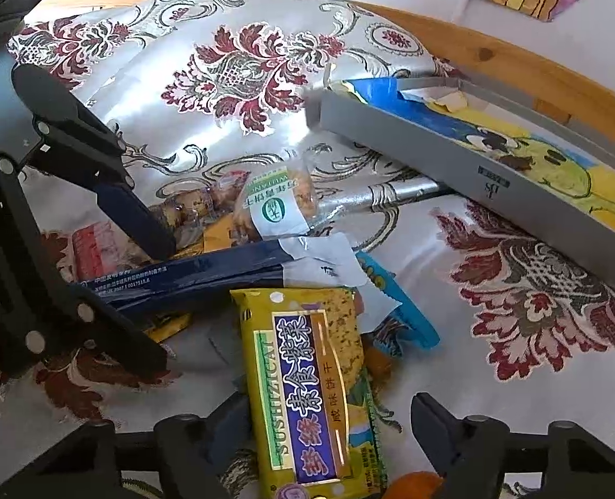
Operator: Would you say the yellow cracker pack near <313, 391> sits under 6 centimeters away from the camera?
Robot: no
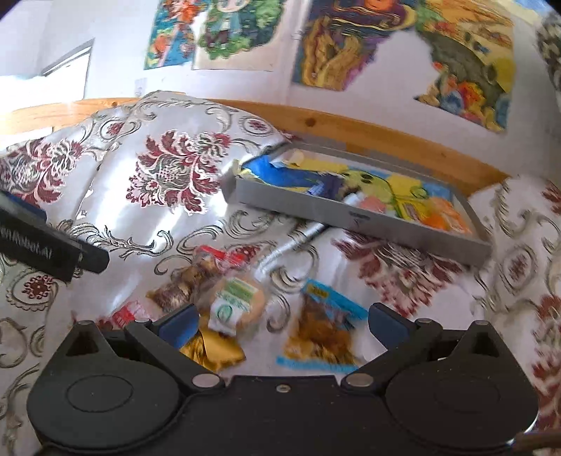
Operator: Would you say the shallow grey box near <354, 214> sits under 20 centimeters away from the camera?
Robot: no
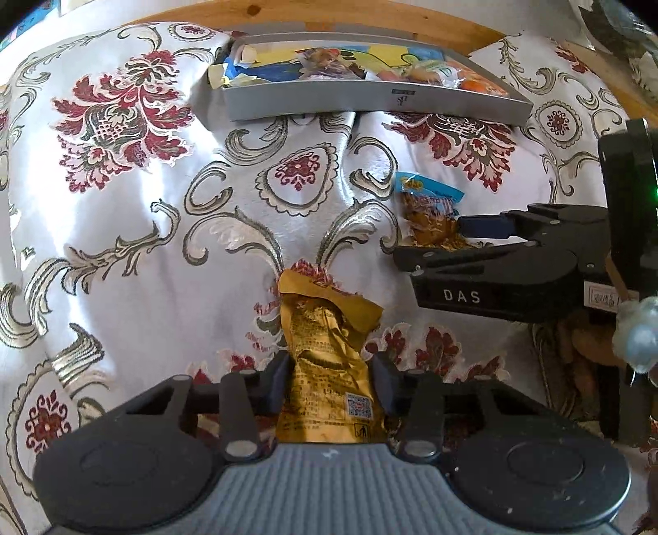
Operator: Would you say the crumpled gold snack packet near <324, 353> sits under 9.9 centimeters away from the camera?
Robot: no
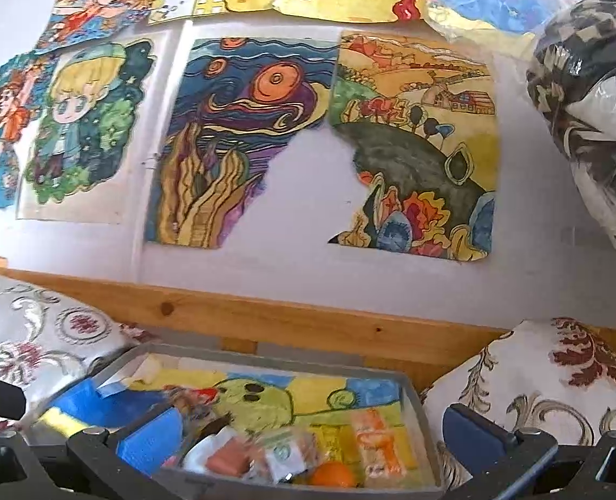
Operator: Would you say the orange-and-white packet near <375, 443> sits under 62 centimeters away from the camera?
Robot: yes
